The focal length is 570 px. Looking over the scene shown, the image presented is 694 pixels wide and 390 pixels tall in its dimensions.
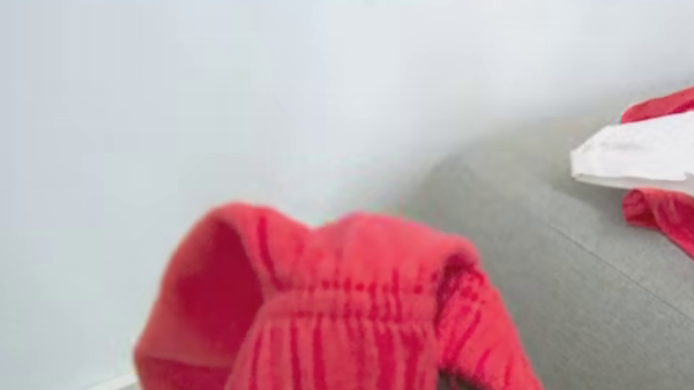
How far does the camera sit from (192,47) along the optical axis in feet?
1.55

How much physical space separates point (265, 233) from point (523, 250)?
0.41 meters

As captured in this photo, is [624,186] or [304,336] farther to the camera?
[624,186]

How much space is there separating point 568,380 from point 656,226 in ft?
0.46

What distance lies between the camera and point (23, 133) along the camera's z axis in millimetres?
422

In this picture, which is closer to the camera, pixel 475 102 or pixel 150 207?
pixel 150 207

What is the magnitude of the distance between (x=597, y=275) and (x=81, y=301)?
1.448ft

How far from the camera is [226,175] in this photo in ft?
1.80

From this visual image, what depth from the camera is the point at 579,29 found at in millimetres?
789

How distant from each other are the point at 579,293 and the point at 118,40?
38.7 cm

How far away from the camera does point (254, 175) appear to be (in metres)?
0.57

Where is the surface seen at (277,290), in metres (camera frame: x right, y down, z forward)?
(-0.010, 0.014, 0.080)

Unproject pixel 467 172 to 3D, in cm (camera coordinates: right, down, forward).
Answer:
(11.1, -2.1, 52.5)

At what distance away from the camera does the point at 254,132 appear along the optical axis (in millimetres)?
544

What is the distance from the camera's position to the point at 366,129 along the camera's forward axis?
0.63 m

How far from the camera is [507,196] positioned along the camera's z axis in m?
0.49

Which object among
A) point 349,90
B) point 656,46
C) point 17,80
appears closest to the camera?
point 17,80

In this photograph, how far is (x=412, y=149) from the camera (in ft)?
2.30

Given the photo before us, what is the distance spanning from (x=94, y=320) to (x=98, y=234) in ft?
0.30

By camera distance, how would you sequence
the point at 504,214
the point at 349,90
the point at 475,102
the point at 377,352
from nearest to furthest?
1. the point at 377,352
2. the point at 504,214
3. the point at 349,90
4. the point at 475,102

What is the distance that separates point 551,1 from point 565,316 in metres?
0.46

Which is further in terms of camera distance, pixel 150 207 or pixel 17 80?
pixel 150 207

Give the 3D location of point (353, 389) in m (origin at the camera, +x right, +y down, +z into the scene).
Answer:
(0.001, 0.025, 0.071)
